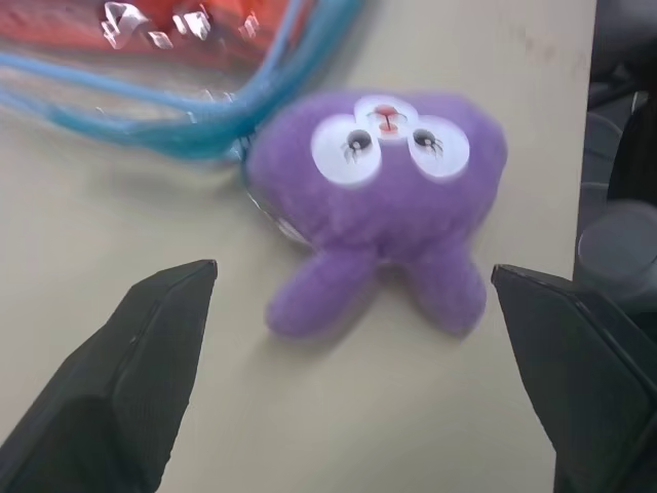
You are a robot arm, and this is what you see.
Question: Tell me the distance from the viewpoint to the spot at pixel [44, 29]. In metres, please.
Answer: 0.200 metres.

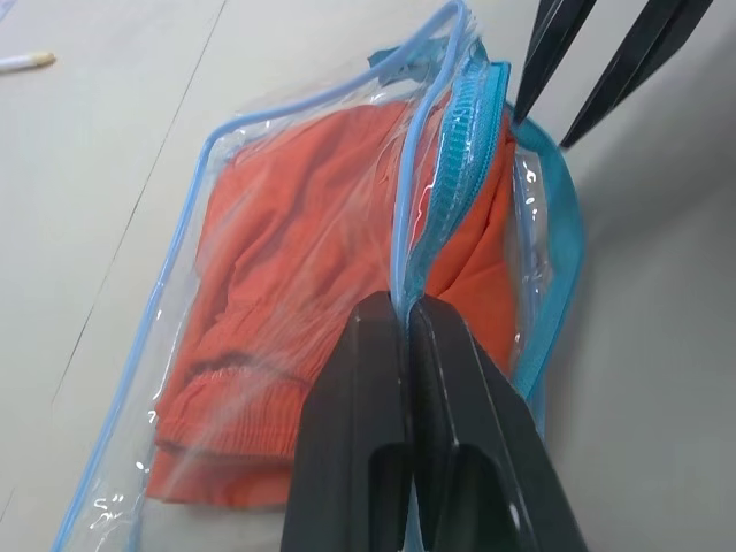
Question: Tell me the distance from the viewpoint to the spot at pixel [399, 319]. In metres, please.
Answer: 0.080 metres.

